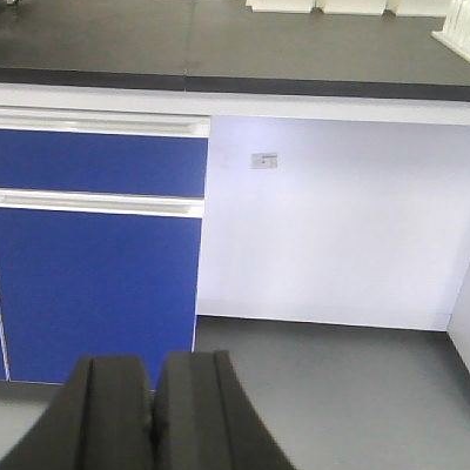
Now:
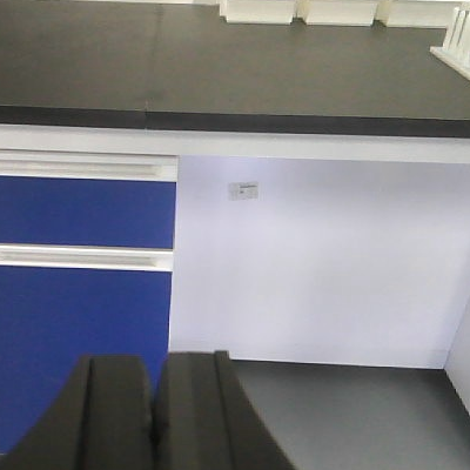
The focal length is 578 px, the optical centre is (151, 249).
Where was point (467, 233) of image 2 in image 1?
[467, 201]
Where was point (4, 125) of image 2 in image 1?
[67, 87]
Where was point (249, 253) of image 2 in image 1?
[269, 218]
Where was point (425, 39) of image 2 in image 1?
[428, 25]
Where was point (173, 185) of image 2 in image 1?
[205, 140]
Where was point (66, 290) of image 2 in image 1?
[111, 234]
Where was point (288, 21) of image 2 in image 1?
[308, 10]
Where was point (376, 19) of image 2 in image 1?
[387, 9]
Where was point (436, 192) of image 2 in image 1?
[439, 163]
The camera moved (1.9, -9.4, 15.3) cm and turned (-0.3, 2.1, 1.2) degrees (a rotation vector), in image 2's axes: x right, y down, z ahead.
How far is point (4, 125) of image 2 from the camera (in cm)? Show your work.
Same point in image 1: (67, 87)
Lens distortion: small
Without the rotation = (67, 87) rotated by (0.3, -2.1, -1.2) degrees = (42, 85)
Parallax in y = 85 - 125 = -40 px
Pixels from centre = 85 - 249 = -164 px
Depth = (focal length · move down - pixels from centre · move ahead) / parallax = (578 · (-9.4) - (-164) · 15.3) / (-40) = (-5433.2 - (-2509.2)) / (-40) = -2924 / (-40) = 73.1 cm
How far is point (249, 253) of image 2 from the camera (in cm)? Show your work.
Same point in image 1: (269, 218)
Lens distortion: small
Without the rotation = (269, 218) rotated by (0.3, -2.1, -1.2) degrees = (246, 213)
Parallax in y = 213 - 253 = -40 px
Pixels from centre = 213 - 249 = -36 px
Depth = (focal length · move down - pixels from centre · move ahead) / parallax = (578 · (-9.4) - (-36) · 15.3) / (-40) = (-5433.2 - (-550.8)) / (-40) = -4882.4 / (-40) = 122.1 cm
